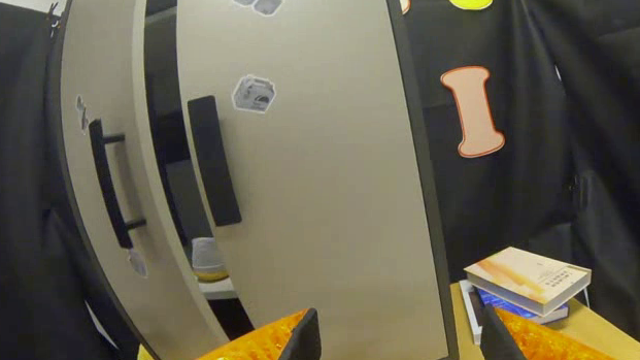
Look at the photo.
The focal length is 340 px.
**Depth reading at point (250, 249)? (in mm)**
341

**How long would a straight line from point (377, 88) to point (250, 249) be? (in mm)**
239

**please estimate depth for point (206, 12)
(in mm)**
303

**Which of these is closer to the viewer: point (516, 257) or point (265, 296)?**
point (265, 296)

